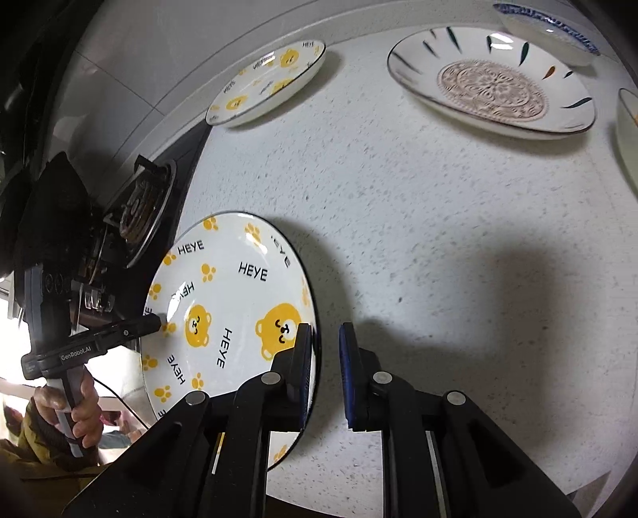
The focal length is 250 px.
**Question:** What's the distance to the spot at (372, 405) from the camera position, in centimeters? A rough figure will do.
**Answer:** 7 centimeters

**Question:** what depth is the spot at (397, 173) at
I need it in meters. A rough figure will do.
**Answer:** 0.17 meters

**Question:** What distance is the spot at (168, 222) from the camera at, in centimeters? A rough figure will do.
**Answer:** 30 centimeters

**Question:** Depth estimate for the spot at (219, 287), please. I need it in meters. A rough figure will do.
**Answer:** 0.20 meters

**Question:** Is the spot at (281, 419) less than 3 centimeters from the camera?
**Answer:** no

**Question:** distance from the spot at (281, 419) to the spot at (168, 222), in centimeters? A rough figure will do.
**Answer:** 33 centimeters

